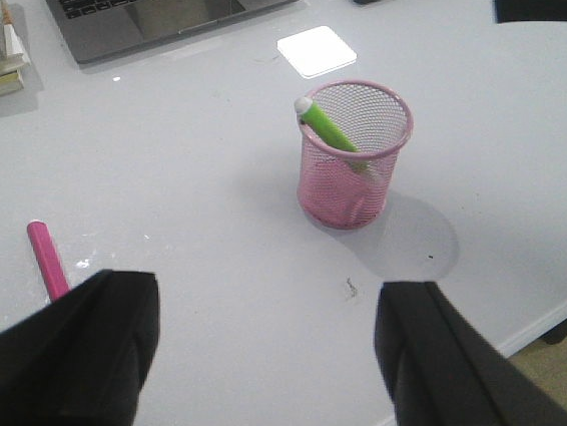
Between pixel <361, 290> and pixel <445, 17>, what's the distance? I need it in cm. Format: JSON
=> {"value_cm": 41.4}
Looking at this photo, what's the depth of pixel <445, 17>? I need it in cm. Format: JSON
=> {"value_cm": 63.1}
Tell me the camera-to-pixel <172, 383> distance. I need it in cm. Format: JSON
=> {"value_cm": 35.4}
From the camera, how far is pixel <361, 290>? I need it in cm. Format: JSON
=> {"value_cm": 40.0}
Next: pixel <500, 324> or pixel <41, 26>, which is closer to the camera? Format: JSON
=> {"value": "pixel <500, 324>"}
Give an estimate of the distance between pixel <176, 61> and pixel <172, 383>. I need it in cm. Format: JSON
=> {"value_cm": 37.2}
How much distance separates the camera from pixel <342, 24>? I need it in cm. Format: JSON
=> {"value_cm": 62.0}
